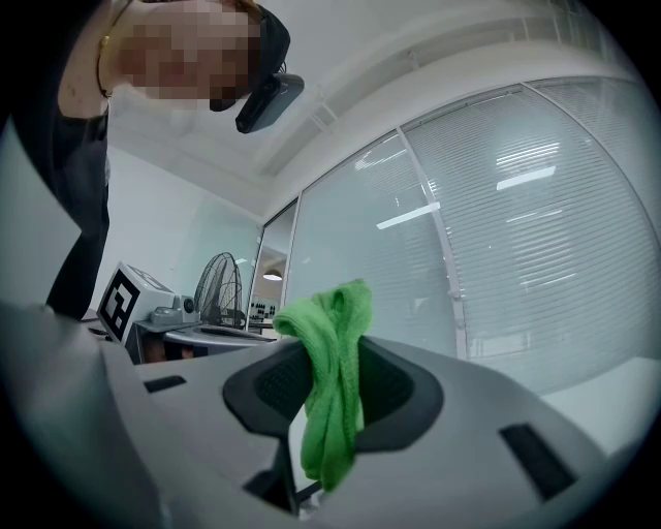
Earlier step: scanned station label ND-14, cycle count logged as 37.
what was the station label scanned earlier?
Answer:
The station label was ND-14.
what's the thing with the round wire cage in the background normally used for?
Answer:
It's a fan, normally used to move air and cool a room.
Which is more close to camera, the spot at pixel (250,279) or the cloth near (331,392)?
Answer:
The cloth near (331,392).
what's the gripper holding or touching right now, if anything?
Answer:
It's holding a green cloth between its black fingertips.
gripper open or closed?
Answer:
Mostly closed, gripping something
